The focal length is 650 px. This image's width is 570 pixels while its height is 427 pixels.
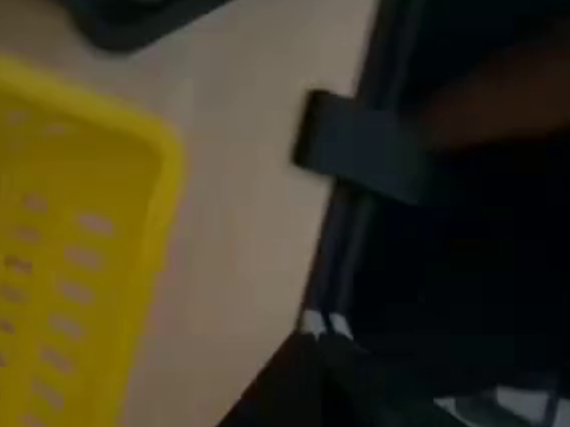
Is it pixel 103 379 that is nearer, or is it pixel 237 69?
pixel 103 379

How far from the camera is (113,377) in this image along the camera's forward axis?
5.09 inches

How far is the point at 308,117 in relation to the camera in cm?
22.7

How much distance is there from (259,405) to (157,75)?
0.134 meters

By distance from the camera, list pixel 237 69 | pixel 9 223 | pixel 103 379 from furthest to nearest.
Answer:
pixel 237 69 → pixel 9 223 → pixel 103 379

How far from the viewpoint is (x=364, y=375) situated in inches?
3.35

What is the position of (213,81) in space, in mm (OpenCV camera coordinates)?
(-22, -40, 201)

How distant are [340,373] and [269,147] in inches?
5.51

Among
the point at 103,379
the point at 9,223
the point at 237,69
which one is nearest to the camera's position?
the point at 103,379

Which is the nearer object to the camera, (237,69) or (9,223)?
(9,223)

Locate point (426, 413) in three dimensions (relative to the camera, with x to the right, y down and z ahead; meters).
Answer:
(0.016, 0.023, 0.074)

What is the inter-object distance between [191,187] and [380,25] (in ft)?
0.321

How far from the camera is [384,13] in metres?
0.243

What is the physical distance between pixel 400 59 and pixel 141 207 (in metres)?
0.153

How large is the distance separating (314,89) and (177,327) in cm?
9.3

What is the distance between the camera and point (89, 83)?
17.6cm

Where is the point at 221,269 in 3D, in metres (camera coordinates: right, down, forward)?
(-0.021, 0.019, 0.213)

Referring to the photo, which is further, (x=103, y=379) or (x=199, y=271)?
(x=199, y=271)

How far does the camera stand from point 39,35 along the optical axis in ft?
0.543

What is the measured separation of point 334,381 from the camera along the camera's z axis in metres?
0.083

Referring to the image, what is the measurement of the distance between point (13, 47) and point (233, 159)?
74 mm

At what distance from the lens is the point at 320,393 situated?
0.263 feet

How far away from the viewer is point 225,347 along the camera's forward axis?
21.8cm
